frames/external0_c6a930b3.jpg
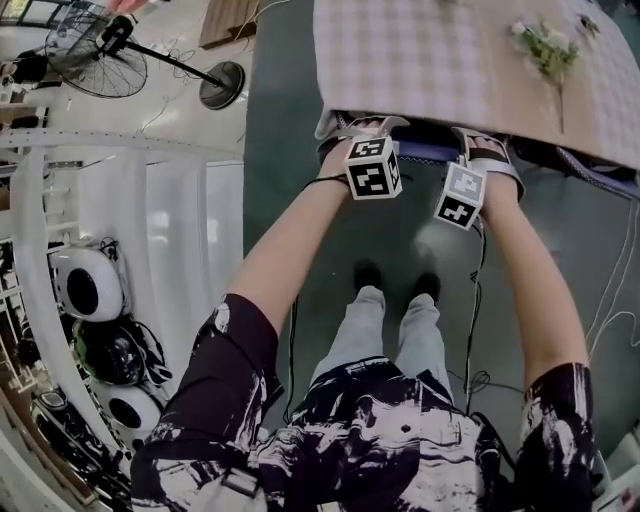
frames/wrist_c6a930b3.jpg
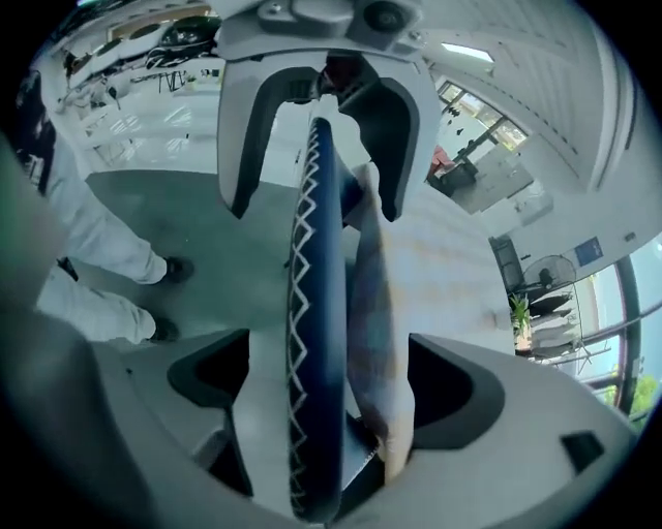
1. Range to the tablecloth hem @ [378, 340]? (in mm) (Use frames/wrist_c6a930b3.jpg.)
163
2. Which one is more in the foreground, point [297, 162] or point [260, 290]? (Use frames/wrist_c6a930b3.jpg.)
point [260, 290]
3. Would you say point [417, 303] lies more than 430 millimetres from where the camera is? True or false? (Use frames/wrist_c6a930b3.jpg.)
false
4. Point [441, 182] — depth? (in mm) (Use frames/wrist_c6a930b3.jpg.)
2508
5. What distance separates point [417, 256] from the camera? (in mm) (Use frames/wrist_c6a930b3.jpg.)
206
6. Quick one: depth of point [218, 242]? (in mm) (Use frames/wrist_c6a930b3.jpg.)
803
